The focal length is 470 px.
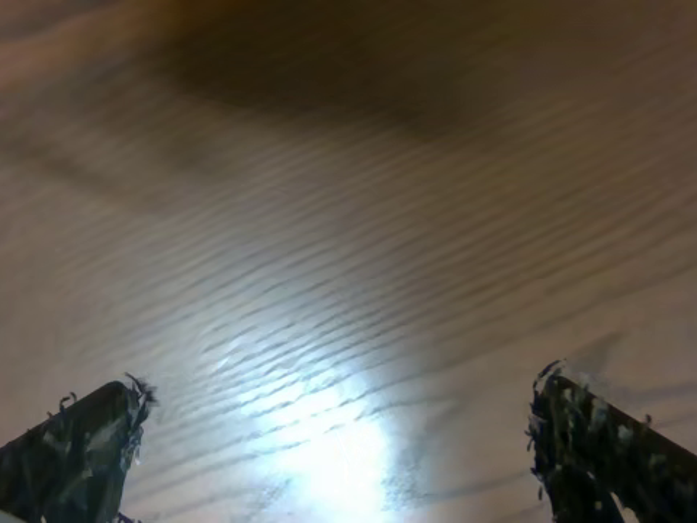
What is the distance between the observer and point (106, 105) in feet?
0.543

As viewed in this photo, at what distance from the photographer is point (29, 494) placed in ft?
0.215

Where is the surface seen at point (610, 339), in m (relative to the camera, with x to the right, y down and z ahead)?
(0.118, 0.035, 0.216)

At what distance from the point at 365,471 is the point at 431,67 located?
0.174m

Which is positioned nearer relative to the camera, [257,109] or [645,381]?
[257,109]

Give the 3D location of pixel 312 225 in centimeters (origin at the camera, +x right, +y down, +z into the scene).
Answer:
(-1.4, -1.4, 18.6)

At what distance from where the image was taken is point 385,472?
21.5 centimetres

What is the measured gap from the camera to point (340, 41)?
0.565 ft

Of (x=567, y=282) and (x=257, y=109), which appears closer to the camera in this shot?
(x=257, y=109)

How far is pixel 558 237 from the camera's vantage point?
202mm

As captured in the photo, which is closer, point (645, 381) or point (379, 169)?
point (379, 169)

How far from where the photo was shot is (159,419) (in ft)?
0.637

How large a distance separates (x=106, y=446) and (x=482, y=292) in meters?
0.156

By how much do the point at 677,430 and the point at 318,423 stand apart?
0.175 m

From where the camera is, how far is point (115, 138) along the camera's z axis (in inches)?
6.63

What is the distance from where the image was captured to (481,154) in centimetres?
18.9

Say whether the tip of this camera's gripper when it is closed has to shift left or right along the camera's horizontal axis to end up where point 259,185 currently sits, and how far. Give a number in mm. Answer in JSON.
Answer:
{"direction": "left", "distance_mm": 30}

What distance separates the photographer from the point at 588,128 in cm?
19.3

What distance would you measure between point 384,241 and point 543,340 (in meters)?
0.086

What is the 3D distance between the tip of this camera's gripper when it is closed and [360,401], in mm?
114

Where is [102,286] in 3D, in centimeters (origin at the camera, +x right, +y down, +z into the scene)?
(-9.6, 1.0, 17.9)

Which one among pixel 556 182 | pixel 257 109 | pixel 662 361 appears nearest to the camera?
pixel 257 109

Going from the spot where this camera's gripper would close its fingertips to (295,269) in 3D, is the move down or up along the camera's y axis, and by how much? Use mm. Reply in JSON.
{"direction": "up", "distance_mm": 31}

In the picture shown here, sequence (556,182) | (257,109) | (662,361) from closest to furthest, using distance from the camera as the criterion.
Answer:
(257,109) → (556,182) → (662,361)

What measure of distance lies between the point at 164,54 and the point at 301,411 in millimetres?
151

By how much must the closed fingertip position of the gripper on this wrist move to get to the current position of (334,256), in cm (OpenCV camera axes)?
(-0.2, -3.6, 9.5)

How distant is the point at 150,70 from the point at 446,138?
113 millimetres
